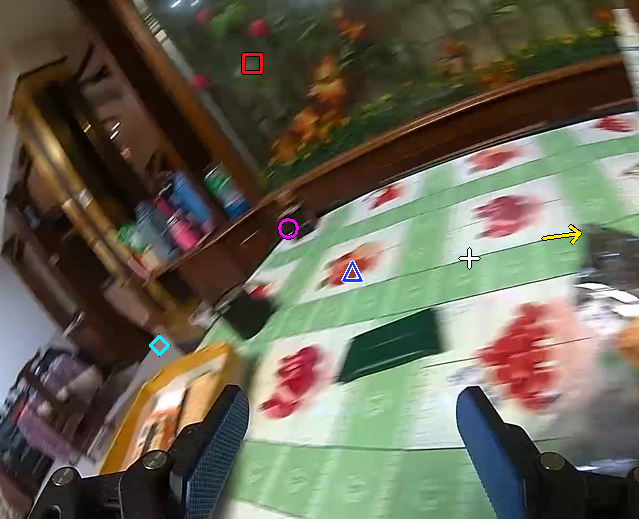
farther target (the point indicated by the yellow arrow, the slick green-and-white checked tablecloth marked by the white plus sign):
slick green-and-white checked tablecloth marked by the white plus sign
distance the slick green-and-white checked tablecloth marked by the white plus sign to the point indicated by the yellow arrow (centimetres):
11
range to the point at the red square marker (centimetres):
127
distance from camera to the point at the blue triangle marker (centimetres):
44
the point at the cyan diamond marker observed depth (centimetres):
340
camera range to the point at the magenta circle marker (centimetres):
69
